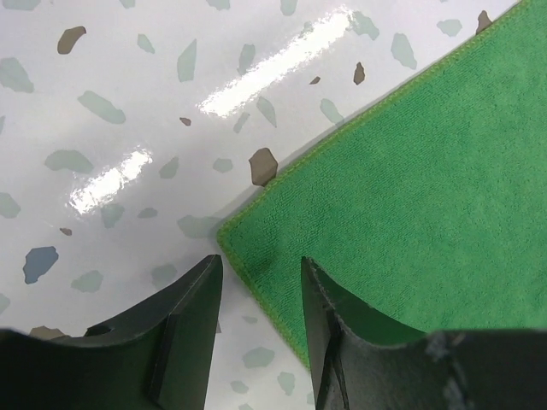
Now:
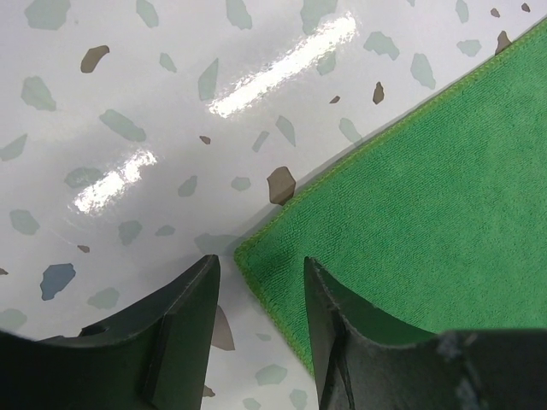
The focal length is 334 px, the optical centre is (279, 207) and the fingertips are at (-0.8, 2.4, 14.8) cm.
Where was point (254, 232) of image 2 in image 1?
[236, 213]
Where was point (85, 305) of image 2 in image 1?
[69, 288]
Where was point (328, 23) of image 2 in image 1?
[307, 3]
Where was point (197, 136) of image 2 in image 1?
[177, 117]
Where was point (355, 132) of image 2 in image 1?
[337, 113]
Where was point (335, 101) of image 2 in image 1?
[315, 81]
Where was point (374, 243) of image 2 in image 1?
[358, 224]
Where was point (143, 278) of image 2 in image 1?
[127, 261]
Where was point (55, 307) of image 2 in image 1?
[38, 290]
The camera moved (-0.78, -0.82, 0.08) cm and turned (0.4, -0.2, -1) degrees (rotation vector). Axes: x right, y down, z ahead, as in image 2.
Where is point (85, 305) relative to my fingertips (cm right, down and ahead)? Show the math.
Same point in image 1: (69, 288)
Lens distortion: small
Corrected for the turn = (69, 288) rotated by (-0.4, 0.2, 1) degrees = (69, 287)
Parallax in y = 287 - 305 = -18 px
Pixels from centre = 287 - 207 = 80 px
Depth = (focal length * move down - pixels from centre * move ahead) / parallax = (334 * (-0.82) - 80 * 0.08) / (-18) = (-273.88 - 6.4) / (-18) = -280.28 / (-18) = 15.6 cm
Right of the camera = (x - centre x) * depth / focal length = (85 - 279) * 15.6 / 334 = -9.1 cm
Down from the camera = (y - centre y) * depth / focal length = (305 - 207) * 15.6 / 334 = 4.6 cm
Offset = (right, down, depth) - fingertips = (-9.1, 4.6, 15.6) - (-0.8, 2.4, 14.8) = (-8.3, 2.2, 0.8) cm
Between the fingers? no
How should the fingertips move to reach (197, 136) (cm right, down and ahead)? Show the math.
Same point in image 1: (177, 117)
Lens distortion: small
Corrected for the turn = (177, 117) rotated by (-0.4, 0.2, 1) degrees = (180, 118)
Parallax in y = 118 - 136 = -18 px
Pixels from centre = 118 - 207 = -89 px
Depth = (focal length * move down - pixels from centre * move ahead) / parallax = (334 * (-0.82) - (-89) * 0.08) / (-18) = (-273.88 - (-7.12)) / (-18) = -266.76 / (-18) = 14.8 cm
Right of the camera = (x - centre x) * depth / focal length = (197 - 279) * 14.8 / 334 = -3.6 cm
Down from the camera = (y - centre y) * depth / focal length = (136 - 207) * 14.8 / 334 = -3.1 cm
Offset = (right, down, depth) - fingertips = (-3.6, -3.1, 14.8) - (-0.8, 2.4, 14.8) = (-2.8, -5.5, 0.0) cm
Between the fingers? no
